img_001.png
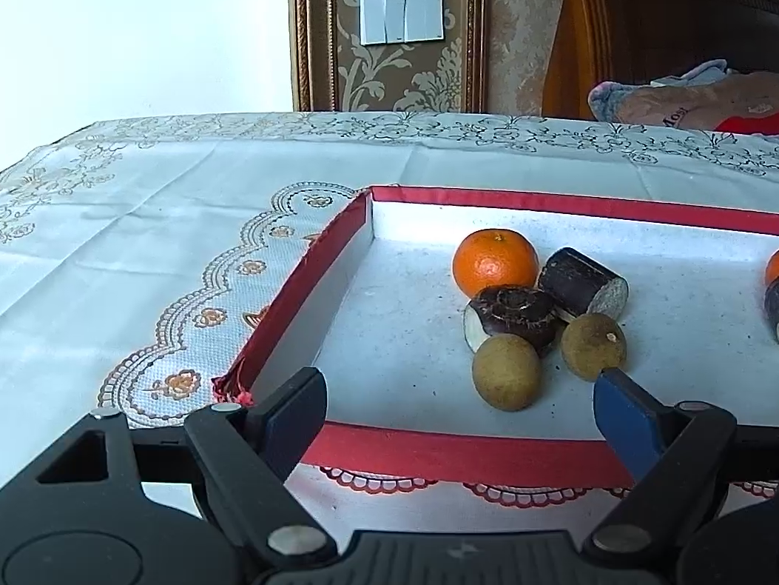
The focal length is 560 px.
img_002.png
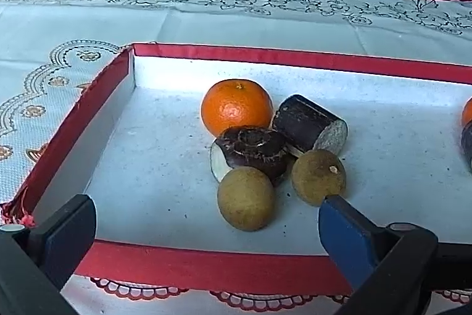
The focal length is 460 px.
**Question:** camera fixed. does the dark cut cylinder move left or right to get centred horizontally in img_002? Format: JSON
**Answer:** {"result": "left"}

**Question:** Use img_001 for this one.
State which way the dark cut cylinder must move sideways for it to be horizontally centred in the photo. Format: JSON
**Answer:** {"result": "left"}

